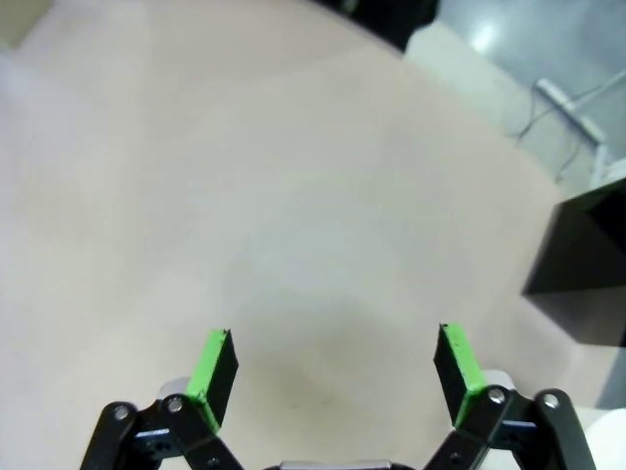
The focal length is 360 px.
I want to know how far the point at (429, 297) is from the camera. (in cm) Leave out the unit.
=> 30.0
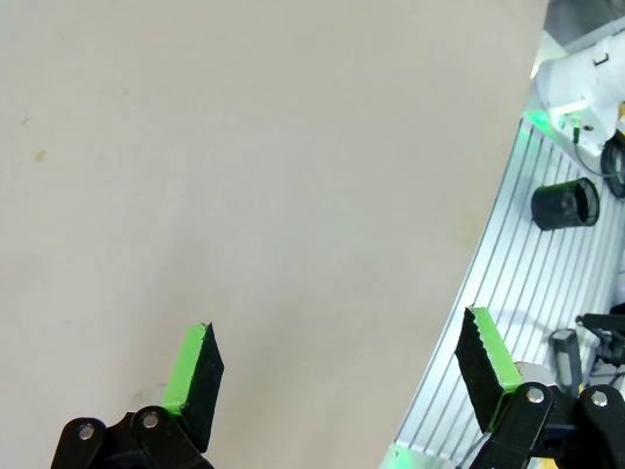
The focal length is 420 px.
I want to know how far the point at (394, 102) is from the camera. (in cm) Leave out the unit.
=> 44.2
